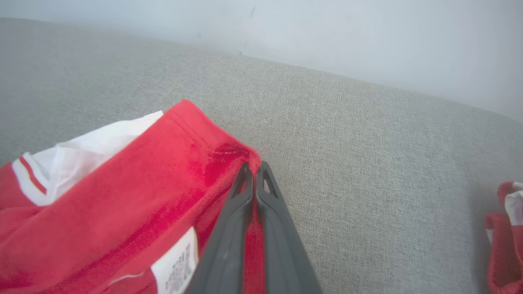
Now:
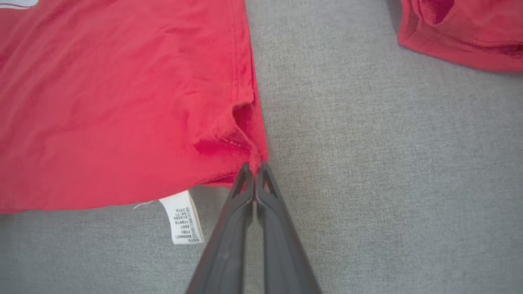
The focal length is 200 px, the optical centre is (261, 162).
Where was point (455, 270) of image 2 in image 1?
out of view
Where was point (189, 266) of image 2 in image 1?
out of view
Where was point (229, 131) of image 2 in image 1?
moved
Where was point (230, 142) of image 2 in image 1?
moved
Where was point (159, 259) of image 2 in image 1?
out of view
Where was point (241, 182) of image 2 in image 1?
on the gripper
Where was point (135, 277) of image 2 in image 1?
out of view
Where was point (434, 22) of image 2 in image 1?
out of view
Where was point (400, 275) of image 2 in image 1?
out of view
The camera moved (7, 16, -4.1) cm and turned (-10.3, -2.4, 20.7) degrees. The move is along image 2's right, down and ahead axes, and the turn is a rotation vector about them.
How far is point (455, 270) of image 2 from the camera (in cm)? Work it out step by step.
Same point in image 1: out of view, so can't triangulate
Depth ≈ 12.8 cm
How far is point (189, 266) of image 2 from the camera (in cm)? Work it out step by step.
Same point in image 1: out of view, so can't triangulate
Depth ≈ 14.8 cm
